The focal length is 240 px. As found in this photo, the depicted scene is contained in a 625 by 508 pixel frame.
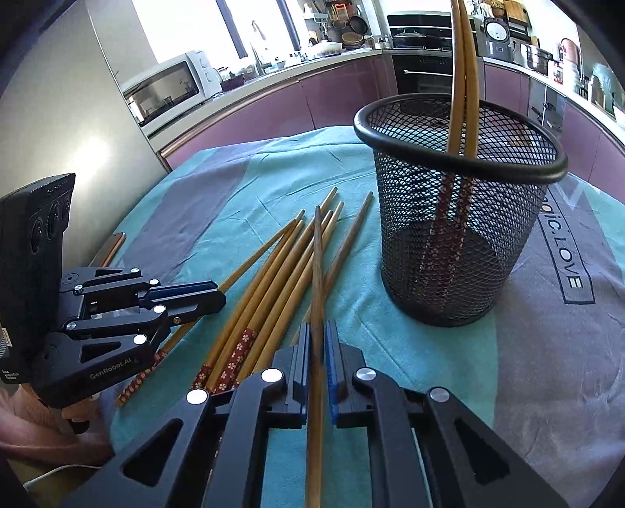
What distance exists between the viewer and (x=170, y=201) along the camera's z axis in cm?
28.8

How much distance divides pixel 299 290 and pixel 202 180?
0.805ft

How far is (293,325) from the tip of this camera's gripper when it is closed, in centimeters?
1.5

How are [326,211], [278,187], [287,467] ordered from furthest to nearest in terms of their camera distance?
1. [278,187]
2. [326,211]
3. [287,467]

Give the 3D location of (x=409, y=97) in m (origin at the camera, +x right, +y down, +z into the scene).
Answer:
(0.045, -0.082, 0.086)

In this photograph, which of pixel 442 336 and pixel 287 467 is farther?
pixel 442 336

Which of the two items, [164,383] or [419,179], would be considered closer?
[419,179]

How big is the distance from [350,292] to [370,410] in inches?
3.16

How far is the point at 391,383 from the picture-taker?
6.9cm

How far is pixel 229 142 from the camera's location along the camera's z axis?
2.094 ft

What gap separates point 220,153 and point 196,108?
520 mm

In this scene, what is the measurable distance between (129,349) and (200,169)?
342 mm

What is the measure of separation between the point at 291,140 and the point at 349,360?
28.5 cm

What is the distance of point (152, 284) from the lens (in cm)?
12.3

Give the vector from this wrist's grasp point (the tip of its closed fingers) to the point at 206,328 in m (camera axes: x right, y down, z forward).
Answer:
(-0.074, 0.002, 0.017)

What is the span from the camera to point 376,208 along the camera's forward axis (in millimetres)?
173

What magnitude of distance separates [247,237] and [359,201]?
95 mm

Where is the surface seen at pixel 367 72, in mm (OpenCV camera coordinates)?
(383, -1449, 1277)

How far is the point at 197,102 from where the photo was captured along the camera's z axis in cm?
62.8

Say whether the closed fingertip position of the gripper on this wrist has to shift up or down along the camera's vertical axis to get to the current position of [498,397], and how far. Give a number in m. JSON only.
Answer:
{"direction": "down", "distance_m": 0.024}

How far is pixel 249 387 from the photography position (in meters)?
0.068

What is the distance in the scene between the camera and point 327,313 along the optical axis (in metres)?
0.133

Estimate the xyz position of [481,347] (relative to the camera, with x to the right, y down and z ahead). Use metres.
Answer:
(0.084, 0.039, 0.095)

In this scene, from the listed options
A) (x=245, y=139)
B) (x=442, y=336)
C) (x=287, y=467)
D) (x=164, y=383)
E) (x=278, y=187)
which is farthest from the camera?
(x=245, y=139)

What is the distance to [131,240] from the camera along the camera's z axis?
0.269 m

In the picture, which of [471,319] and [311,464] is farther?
[471,319]

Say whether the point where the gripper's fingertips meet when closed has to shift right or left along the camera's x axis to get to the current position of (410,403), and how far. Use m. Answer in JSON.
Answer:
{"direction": "right", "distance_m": 0.030}
